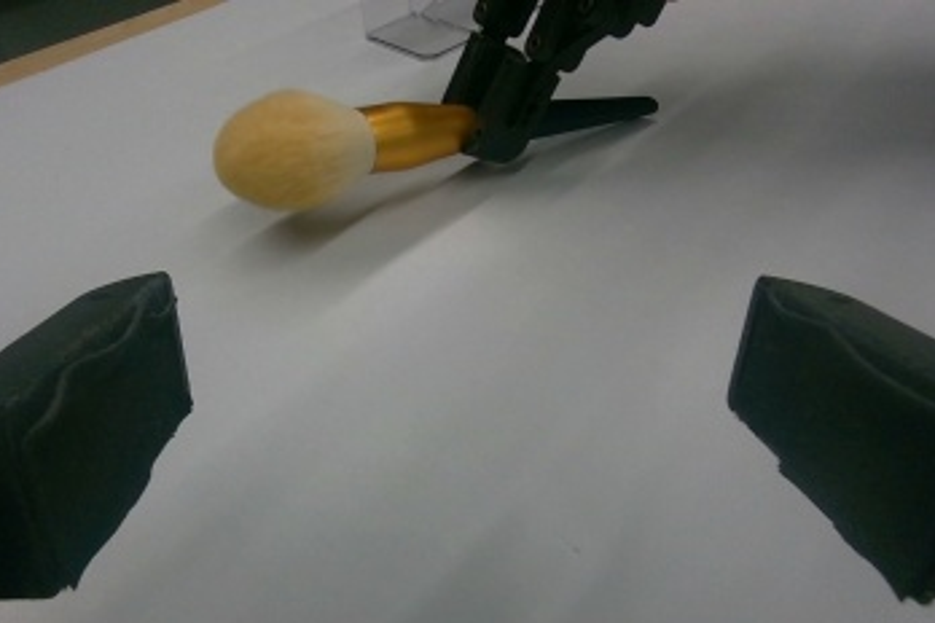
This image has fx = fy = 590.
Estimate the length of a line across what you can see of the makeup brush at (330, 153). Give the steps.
Actual size ≈ 7.8 cm
Edges: (217, 143), (428, 163)
Apparent size = √((428 - 217)² + (163 - 143)²) = 212 px
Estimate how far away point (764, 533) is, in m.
0.140
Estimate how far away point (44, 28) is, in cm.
147.6
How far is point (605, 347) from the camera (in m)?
0.183
